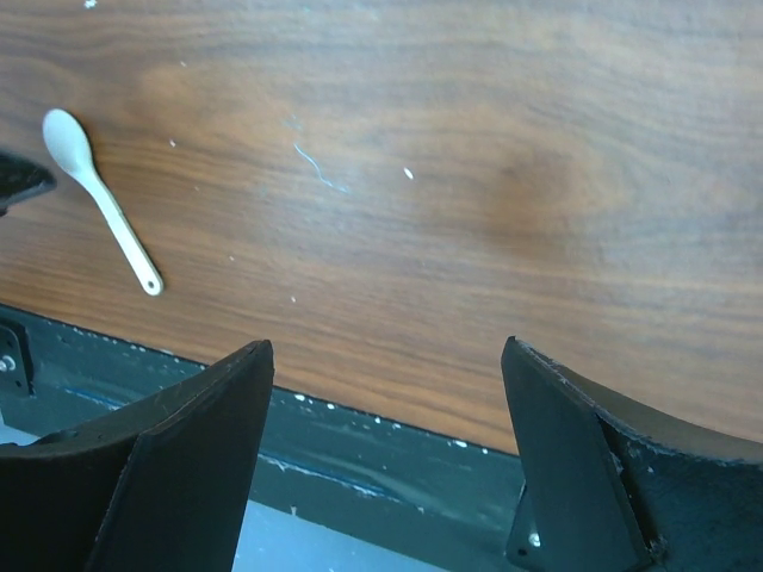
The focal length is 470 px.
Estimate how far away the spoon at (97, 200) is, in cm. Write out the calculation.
Actual size ≈ 12.9 cm
Edges: (51, 111), (144, 290)
Apparent size = √((144 - 51)² + (290 - 111)²) = 202 px
Depth = focal length × actual size / apparent size = 470 × 12.9 / 202 = 30.0 cm
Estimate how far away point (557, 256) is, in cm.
24.6
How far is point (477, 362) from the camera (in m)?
0.281
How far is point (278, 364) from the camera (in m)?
0.326
